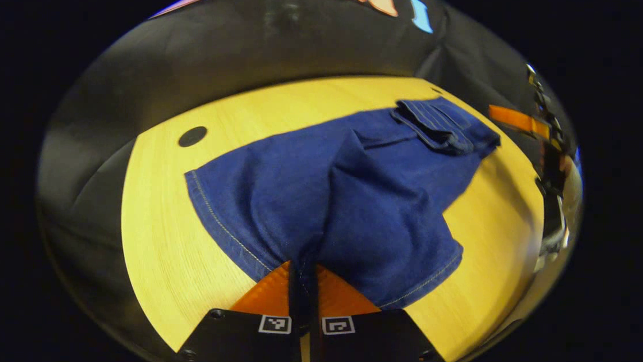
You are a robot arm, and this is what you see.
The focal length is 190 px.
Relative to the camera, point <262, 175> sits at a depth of 20.1 centimeters.
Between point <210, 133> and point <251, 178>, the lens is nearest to point <251, 178>.
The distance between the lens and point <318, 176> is 20.3 centimeters.
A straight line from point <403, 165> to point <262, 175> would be 17.6 centimeters long.
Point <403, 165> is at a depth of 22.5 centimeters.
